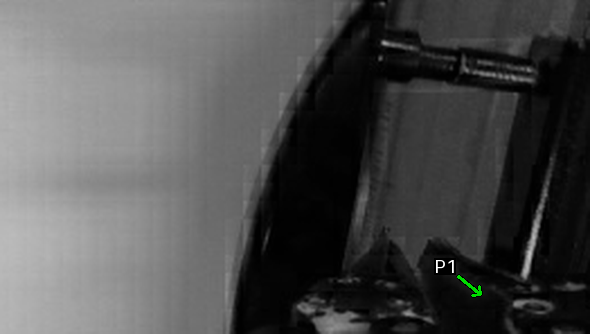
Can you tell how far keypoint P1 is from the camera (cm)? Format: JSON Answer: {"estimate_cm": 13.2}
